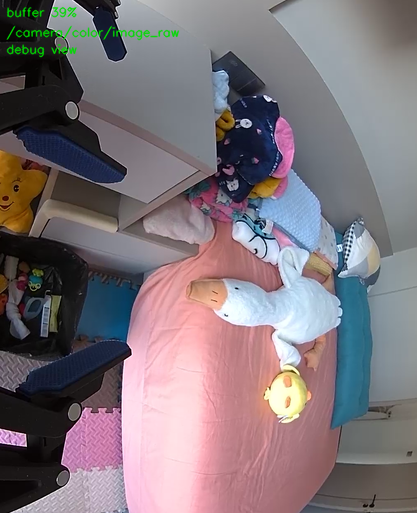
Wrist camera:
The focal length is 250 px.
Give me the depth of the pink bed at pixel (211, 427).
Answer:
~24.8 inches
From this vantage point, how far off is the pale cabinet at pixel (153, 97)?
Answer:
~13.0 inches
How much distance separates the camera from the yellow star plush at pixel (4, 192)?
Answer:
~25.0 inches
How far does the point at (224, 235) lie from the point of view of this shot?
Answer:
~32.0 inches
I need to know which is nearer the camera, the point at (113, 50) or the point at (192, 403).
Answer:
The point at (113, 50)
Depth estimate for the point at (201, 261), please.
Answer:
~30.6 inches
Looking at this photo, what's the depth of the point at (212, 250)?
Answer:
~31.0 inches
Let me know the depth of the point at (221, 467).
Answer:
~23.8 inches
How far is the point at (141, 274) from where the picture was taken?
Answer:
~40.5 inches
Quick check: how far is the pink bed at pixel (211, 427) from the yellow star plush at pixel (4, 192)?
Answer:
~40.0 inches
